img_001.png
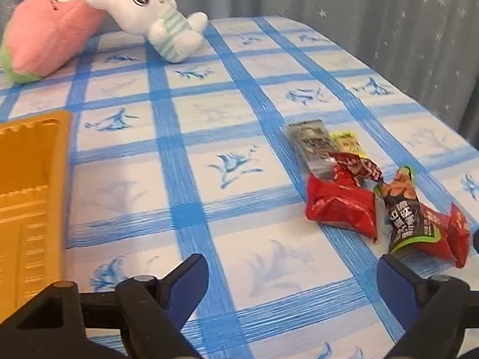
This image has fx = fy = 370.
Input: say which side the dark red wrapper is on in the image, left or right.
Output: right
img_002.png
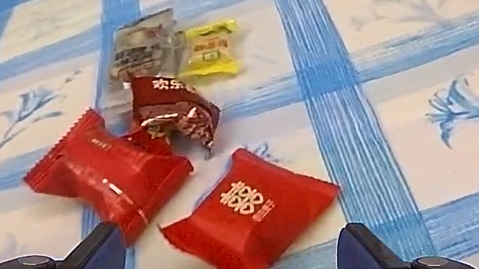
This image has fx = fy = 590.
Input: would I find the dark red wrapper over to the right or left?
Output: left
